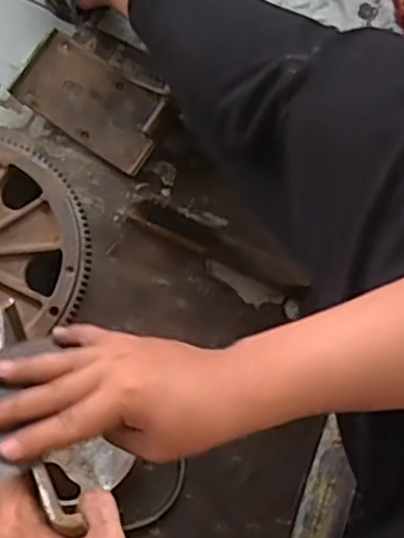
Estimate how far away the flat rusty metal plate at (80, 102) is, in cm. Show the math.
Edges: (25, 66), (154, 147)
True span ≈ 19.9 cm
Span in pixels = sqrt((154 - 25)^2 + (147 - 66)^2) = 152 px
Focal length ≈ 700 px
Depth = focal length * true span / span in pixels = 700 * 19.9 / 152 = 91.6 cm
